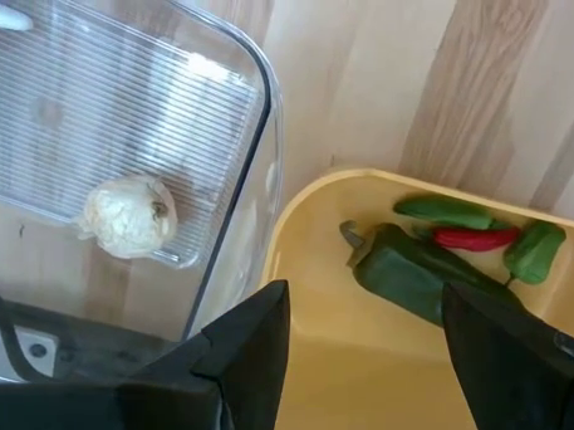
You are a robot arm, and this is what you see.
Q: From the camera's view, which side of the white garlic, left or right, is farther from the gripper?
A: left
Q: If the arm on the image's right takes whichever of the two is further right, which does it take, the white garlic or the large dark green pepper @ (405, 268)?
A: the large dark green pepper
